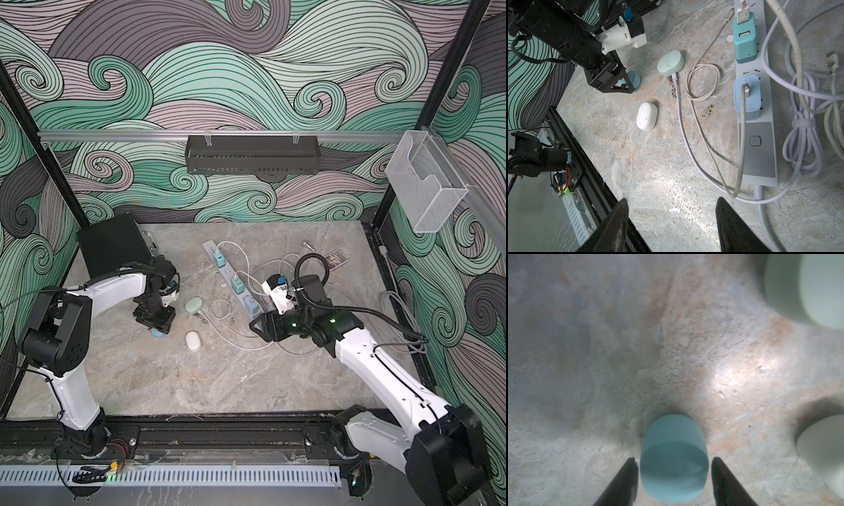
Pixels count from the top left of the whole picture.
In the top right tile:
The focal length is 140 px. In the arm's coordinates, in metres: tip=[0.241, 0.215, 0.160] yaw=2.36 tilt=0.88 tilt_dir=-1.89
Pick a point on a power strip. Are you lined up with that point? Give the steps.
Power strip: at (757, 152)
Spot straight below the gripper: (714, 186)
Error right in the picture ≈ 0.063 m
Error up in the picture ≈ 0.043 m
Picture right, in the arm's axes = (cos(yaw), sin(yaw)) = (cos(2.36), sin(2.36)) = (-0.710, 0.704)
Picture up, in the arm's axes = (-sin(yaw), cos(yaw)) = (-0.704, -0.710)
Move = error right * picture right + error up * picture up = 0.063 * (-0.710, 0.704) + 0.043 * (-0.704, -0.710) = (-0.075, 0.014) m
Target = tip + move = (0.241, 0.215) + (-0.075, 0.014) = (0.166, 0.229) m
Length of the move = sqrt((-0.075)^2 + 0.014^2) = 0.076 m
Lined up (within 0.02 m)? 0.076 >= 0.02, so no
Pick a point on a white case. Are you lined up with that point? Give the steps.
White case: at (646, 116)
Spot straight below the gripper: (714, 186)
Error right in the picture ≈ -0.125 m
Error up in the picture ≈ 0.123 m
Picture right, in the arm's axes = (cos(yaw), sin(yaw)) = (cos(2.36), sin(2.36)) = (-0.710, 0.704)
Picture up, in the arm's axes = (-sin(yaw), cos(yaw)) = (-0.704, -0.710)
Move = error right * picture right + error up * picture up = -0.125 * (-0.710, 0.704) + 0.123 * (-0.704, -0.710) = (0.002, -0.175) m
Target = tip + move = (0.241, 0.215) + (0.002, -0.175) = (0.243, 0.040) m
Length of the move = sqrt(0.002^2 + (-0.175)^2) = 0.175 m
Lined up (within 0.02 m)? 0.175 >= 0.02, so no
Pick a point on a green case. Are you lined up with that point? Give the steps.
Green case: at (670, 63)
Spot straight below the gripper: (714, 186)
Error right in the picture ≈ -0.067 m
Error up in the picture ≈ 0.222 m
Picture right, in the arm's axes = (cos(yaw), sin(yaw)) = (cos(2.36), sin(2.36)) = (-0.710, 0.704)
Picture up, in the arm's axes = (-sin(yaw), cos(yaw)) = (-0.704, -0.710)
Move = error right * picture right + error up * picture up = -0.067 * (-0.710, 0.704) + 0.222 * (-0.704, -0.710) = (-0.109, -0.205) m
Target = tip + move = (0.241, 0.215) + (-0.109, -0.205) = (0.132, 0.010) m
Length of the move = sqrt((-0.109)^2 + (-0.205)^2) = 0.232 m
Lined up (within 0.02 m)? 0.232 >= 0.02, so no
